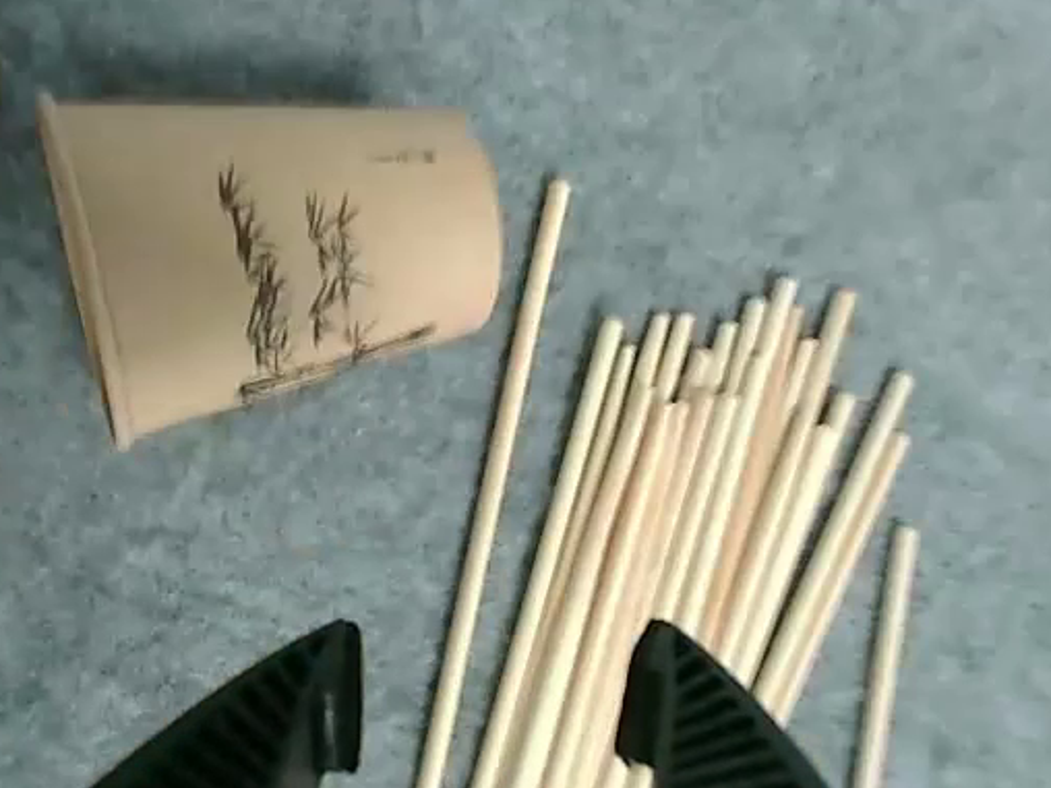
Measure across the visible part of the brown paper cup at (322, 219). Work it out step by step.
True size ≈ 8.8 cm
Edges: (73, 275), (493, 182)
Size in the image = √((493 − 73)² + (275 − 182)²) = 430 px
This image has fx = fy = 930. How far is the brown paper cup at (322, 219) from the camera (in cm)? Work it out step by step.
Depth = focal length × true size ÷ size in the image = 930 × 8.8 ÷ 430 = 19.0 cm
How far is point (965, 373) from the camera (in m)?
0.283
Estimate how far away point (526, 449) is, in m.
0.253
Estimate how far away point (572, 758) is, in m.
0.245
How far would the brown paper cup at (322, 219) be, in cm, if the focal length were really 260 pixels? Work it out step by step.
Depth = focal length × true size ÷ size in the image = 260 × 8.8 ÷ 430 = 5.3 cm
